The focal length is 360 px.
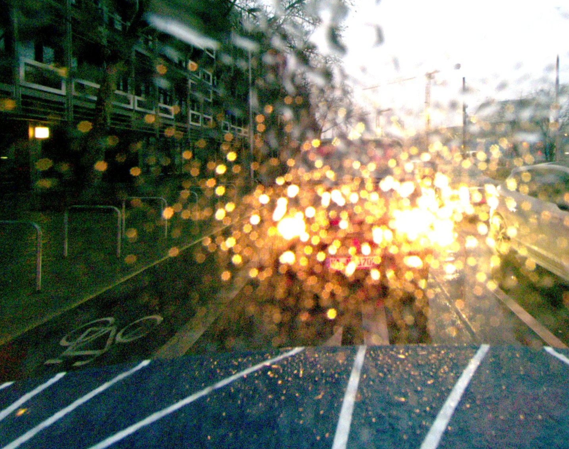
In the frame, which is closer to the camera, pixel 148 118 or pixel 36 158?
pixel 36 158

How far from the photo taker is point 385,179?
5083mm

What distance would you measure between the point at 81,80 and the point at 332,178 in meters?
19.5

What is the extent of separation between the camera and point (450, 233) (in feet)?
29.8

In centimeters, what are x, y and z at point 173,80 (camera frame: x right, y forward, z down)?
(-767, 2697, -1042)

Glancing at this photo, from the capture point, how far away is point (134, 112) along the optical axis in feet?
75.1

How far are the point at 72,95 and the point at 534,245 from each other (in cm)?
1971

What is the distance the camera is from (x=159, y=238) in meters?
9.11

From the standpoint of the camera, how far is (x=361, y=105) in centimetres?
5812

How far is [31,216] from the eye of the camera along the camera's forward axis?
12.5 meters

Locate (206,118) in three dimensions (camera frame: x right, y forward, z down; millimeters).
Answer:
(-7070, 35960, -10287)

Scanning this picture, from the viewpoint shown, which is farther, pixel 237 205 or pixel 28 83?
pixel 28 83

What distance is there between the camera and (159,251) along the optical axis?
795 centimetres

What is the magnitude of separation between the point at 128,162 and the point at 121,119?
456cm

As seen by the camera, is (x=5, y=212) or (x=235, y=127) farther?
(x=235, y=127)

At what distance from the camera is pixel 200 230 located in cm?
986

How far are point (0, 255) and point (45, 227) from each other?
302 centimetres

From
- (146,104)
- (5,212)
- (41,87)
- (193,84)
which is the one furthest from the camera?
(193,84)

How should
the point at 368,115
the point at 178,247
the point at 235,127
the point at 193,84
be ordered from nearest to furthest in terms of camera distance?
the point at 178,247
the point at 193,84
the point at 235,127
the point at 368,115

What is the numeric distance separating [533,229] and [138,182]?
25244 mm

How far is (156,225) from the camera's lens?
10672 millimetres

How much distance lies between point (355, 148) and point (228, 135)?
36.3m

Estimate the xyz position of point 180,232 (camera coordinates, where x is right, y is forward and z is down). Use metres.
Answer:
(-2.31, 9.55, 0.12)
